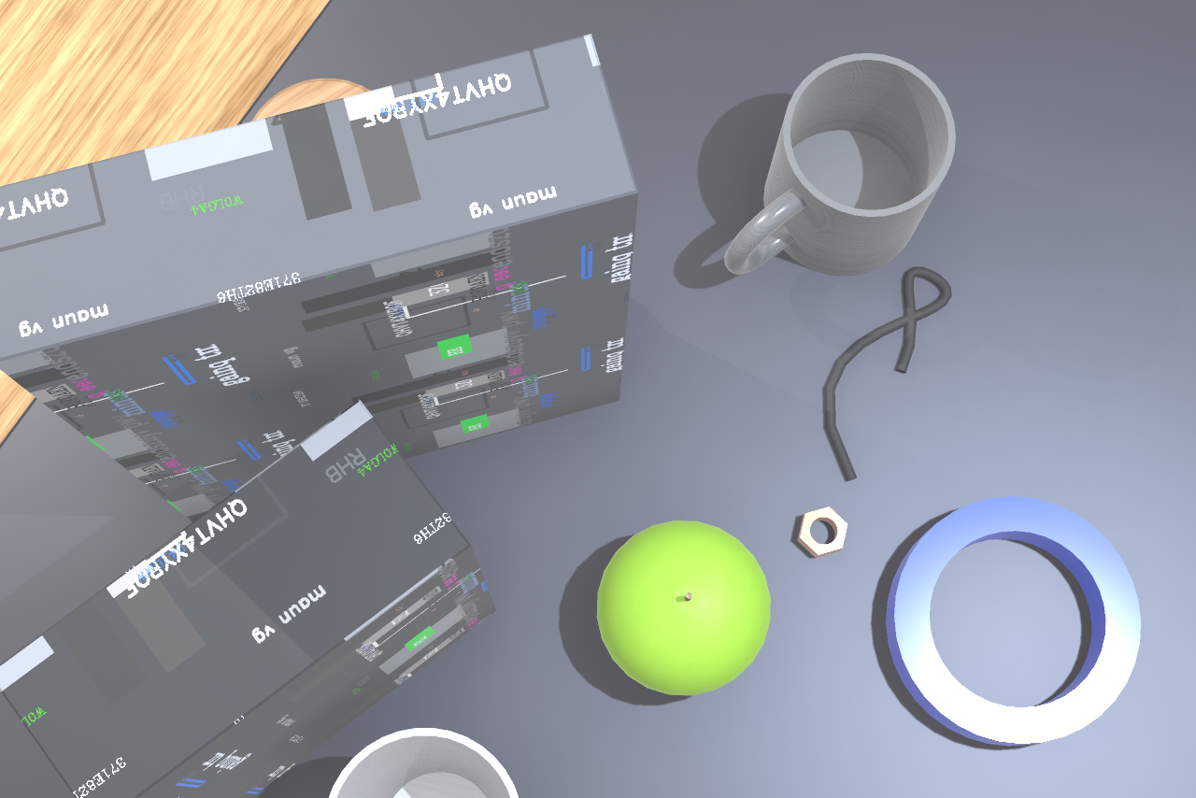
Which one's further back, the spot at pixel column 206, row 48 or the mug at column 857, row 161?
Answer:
The spot at pixel column 206, row 48.
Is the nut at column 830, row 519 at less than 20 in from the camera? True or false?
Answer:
False.
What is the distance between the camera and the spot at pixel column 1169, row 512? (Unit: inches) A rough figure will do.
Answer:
35 in.
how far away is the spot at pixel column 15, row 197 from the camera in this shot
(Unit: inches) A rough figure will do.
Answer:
23 in.
